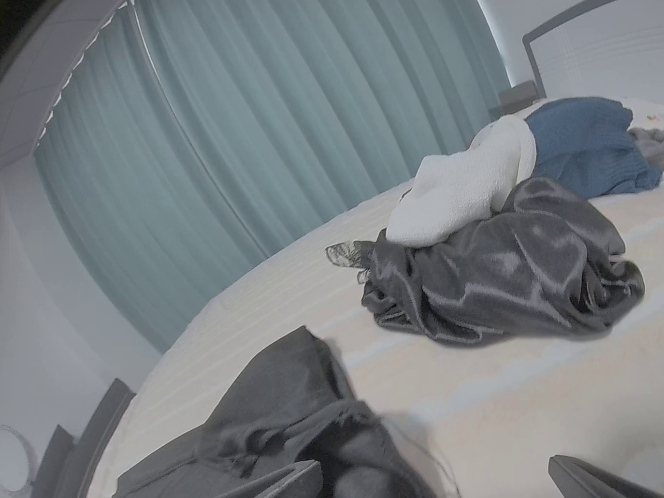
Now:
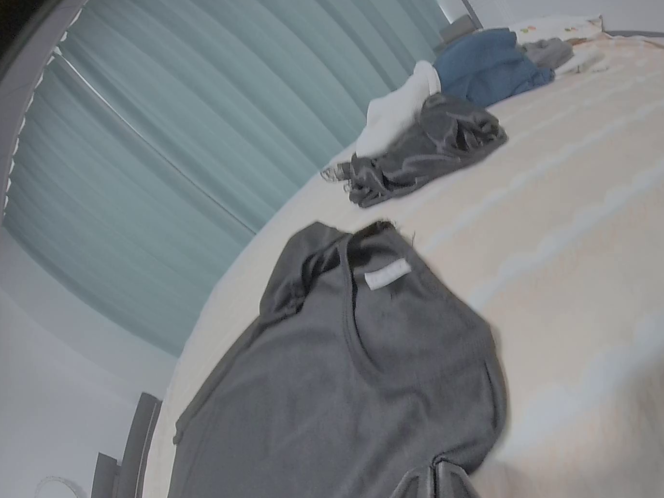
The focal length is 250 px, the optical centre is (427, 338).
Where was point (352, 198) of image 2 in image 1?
[366, 302]
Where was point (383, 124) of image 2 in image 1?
[439, 198]
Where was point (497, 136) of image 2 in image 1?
[631, 287]
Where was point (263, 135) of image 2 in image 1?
[299, 157]
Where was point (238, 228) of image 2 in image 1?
[251, 246]
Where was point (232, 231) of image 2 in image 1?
[243, 246]
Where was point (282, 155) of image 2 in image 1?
[313, 183]
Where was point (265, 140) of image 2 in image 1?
[300, 163]
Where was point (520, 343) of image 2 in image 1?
out of view
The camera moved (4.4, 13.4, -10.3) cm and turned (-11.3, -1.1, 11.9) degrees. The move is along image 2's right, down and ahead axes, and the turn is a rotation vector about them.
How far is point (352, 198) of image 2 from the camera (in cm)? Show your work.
Same point in image 1: (366, 302)
Lens distortion: too large to triangulate
Depth ≈ 31.5 cm
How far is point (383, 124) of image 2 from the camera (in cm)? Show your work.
Same point in image 1: (439, 198)
Lens distortion: too large to triangulate
Depth ≈ 27.0 cm
